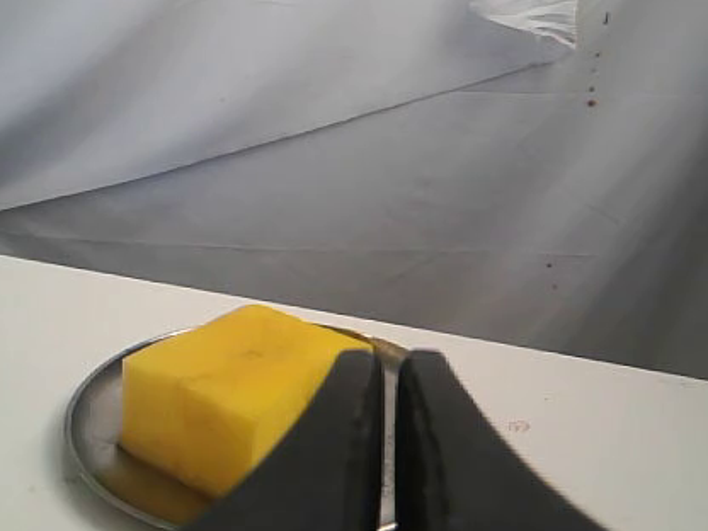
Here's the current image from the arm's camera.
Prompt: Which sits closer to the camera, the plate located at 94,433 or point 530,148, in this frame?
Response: I'd say the plate located at 94,433.

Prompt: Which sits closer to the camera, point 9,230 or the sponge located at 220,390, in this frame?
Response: I'd say the sponge located at 220,390.

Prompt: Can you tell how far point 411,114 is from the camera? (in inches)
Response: I'd say 47.1 inches.

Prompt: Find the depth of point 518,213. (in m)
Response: Approximately 1.228 meters.

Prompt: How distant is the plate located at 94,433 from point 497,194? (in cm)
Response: Estimated: 81.5 centimeters.

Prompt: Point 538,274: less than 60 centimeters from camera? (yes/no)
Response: no

